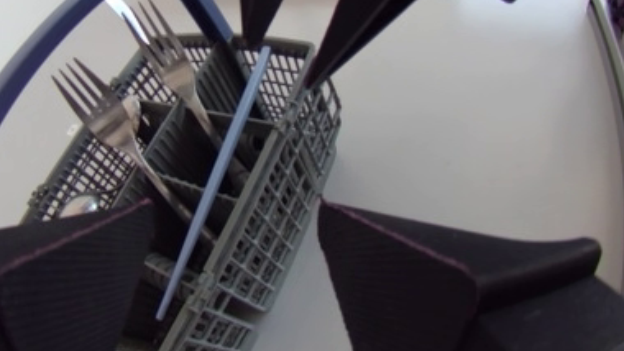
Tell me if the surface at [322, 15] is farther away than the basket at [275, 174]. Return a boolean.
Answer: True
